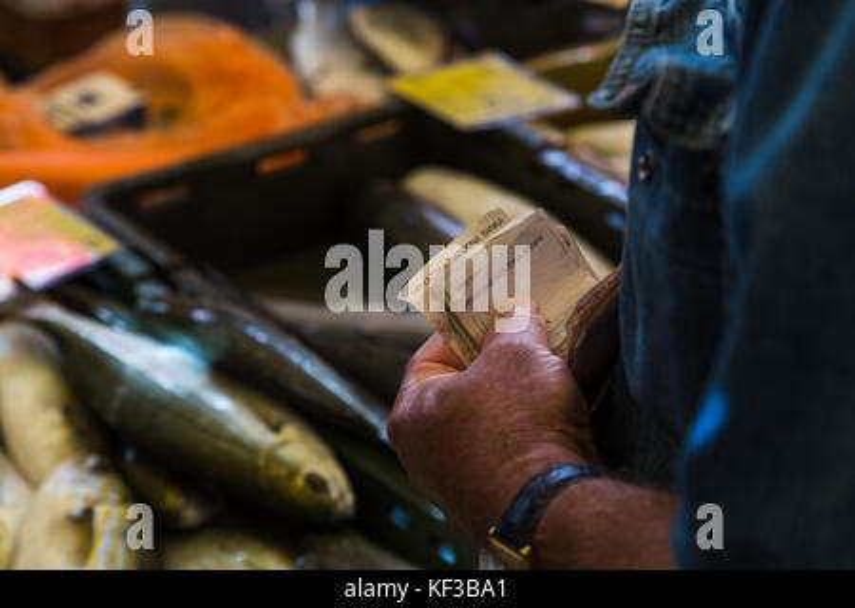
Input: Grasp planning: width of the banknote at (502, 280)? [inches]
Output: about 3.3 inches
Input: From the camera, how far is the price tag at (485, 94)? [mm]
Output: about 1600 millimeters
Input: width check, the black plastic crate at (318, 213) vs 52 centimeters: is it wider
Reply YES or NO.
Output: NO
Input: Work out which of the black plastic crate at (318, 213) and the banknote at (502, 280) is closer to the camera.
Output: the banknote
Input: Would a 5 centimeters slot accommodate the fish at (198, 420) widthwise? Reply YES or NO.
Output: NO
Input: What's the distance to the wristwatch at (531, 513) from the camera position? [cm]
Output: about 78.7 centimeters
